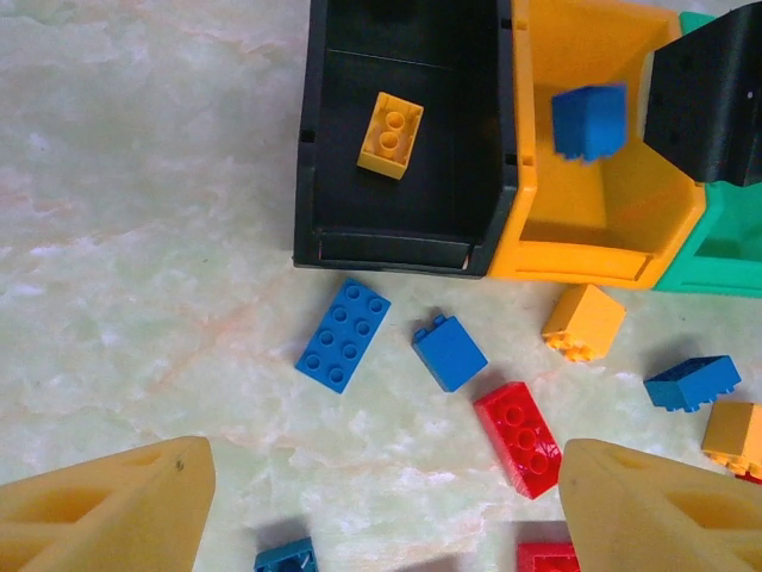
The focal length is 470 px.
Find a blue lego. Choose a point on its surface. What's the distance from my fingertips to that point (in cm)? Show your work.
Where the fingertips would meet: pixel (386, 432), depth ≈ 9.5 cm
Blue lego: pixel (331, 356), depth ≈ 27.9 cm
Forward = object depth - fingertip depth = 27.9 - 9.5 = 18.4 cm
Right of the fingertips ≈ -3.1 cm
Down from the fingertips ≈ 1.3 cm
Straight-line distance = √(forward² + right² + down²) = √(18.4² + (-3.1)² + 1.3²) = 18.7 cm
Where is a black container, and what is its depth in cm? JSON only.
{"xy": [437, 54], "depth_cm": 34.1}
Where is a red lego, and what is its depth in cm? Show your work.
Pixel: (512, 420)
Edge pixels: (495, 389), (547, 489)
Apparent span = √((547 - 495)² + (489 - 389)²) = 113 px
Actual span ≈ 6.7 cm
Depth = focal length × actual span / apparent span = 470 × 6.7 / 113 = 27.9 cm
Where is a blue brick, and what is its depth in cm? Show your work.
Pixel: (588, 113)
Edge pixels: (588, 86), (592, 161)
Apparent span = √((592 - 588)² + (161 - 86)²) = 75 px
Actual span ≈ 4.5 cm
Depth = focal length × actual span / apparent span = 470 × 4.5 / 75 = 28.2 cm
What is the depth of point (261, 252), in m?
0.30
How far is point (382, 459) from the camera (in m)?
0.29
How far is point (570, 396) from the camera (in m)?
0.32
